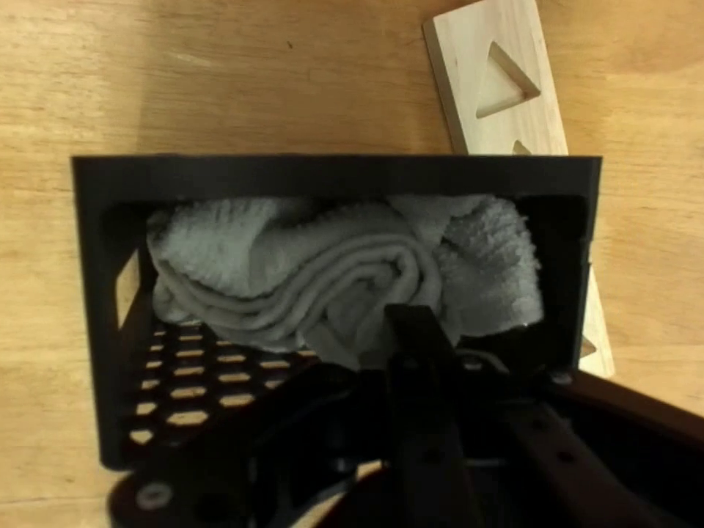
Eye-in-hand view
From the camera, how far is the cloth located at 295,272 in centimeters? ~18.6 cm
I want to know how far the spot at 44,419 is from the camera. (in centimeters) ~25.0 cm
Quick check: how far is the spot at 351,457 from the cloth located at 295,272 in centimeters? ~7.7 cm
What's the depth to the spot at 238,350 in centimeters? ~20.5 cm
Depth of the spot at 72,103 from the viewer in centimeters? ~22.6 cm
